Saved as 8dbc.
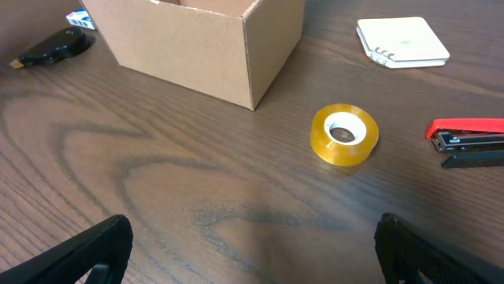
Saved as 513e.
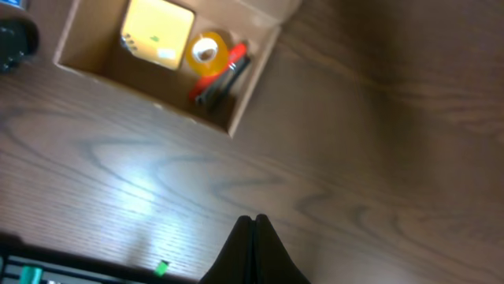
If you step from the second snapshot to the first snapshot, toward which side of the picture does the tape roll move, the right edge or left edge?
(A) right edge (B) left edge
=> A
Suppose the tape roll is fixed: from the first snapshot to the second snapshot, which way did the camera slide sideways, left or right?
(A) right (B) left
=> A
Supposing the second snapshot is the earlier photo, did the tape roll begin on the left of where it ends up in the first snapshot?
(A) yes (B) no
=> A
